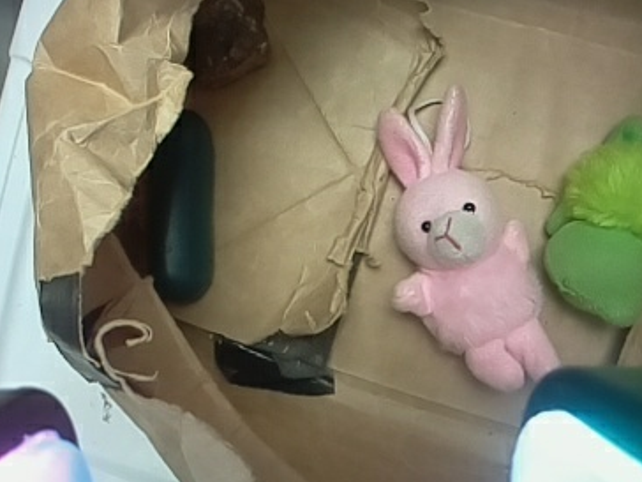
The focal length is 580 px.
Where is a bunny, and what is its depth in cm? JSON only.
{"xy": [475, 292], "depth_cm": 19.9}
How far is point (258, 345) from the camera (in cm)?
23.4
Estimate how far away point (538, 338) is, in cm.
20.0
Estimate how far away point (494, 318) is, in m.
0.20
